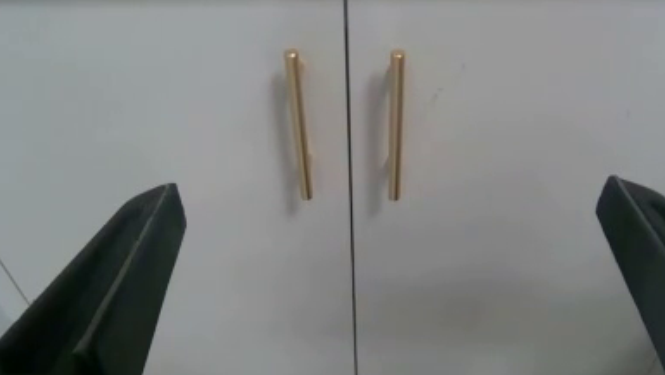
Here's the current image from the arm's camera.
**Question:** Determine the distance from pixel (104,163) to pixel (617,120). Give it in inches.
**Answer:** Looks like 16.0 inches.

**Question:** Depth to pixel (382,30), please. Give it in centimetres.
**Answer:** Looks like 38.1 centimetres.

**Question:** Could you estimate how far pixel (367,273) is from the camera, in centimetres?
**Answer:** 54.9 centimetres, roughly.

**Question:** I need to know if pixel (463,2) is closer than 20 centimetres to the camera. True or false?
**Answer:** False

